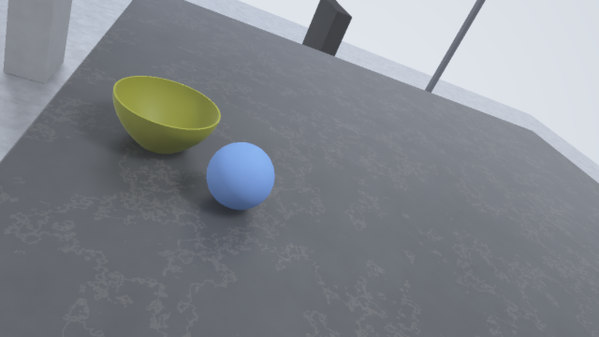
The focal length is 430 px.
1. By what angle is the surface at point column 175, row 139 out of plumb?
20°.
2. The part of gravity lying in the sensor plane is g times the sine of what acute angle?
63°.
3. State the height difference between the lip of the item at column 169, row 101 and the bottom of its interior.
4 centimetres.
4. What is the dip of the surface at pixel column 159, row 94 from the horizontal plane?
67°.
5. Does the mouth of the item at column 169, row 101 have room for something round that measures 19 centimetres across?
No.
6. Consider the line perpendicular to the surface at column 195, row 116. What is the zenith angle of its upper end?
59°.
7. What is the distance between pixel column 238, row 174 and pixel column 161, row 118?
14 centimetres.
